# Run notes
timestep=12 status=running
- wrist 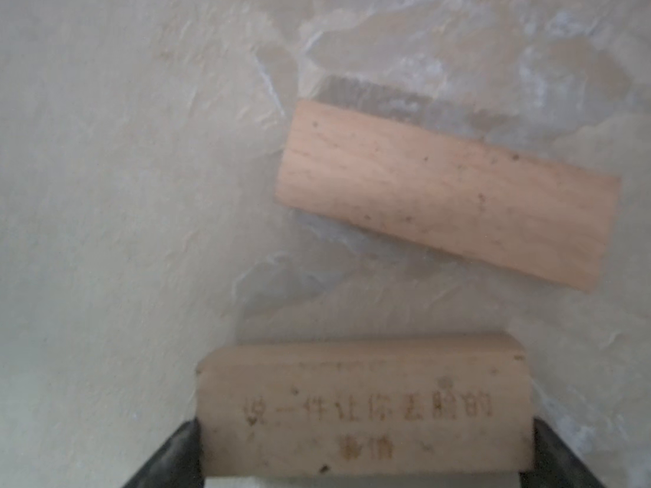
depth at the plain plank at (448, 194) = 8.8 cm
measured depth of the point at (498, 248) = 8.5 cm
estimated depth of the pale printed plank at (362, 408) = 8.9 cm
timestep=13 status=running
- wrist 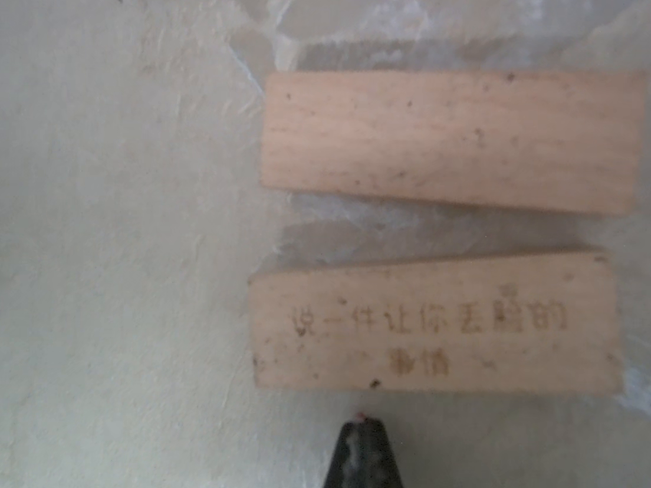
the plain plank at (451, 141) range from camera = 7.6 cm
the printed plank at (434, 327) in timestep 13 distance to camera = 8.0 cm
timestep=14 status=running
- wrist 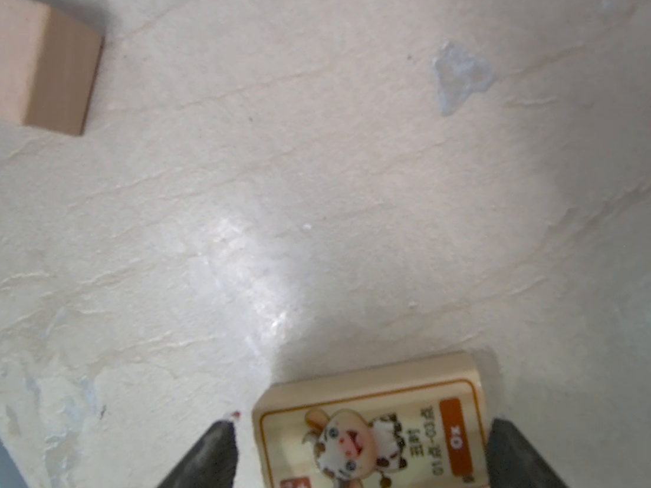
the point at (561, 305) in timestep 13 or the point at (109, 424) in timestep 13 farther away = the point at (109, 424) in timestep 13
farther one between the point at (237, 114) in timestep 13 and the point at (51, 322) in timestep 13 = the point at (51, 322) in timestep 13
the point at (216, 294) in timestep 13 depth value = 11.5 cm
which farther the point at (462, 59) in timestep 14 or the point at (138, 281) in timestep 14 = the point at (138, 281) in timestep 14
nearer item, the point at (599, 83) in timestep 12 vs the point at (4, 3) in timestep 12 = the point at (599, 83) in timestep 12
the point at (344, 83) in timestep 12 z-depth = 10.7 cm
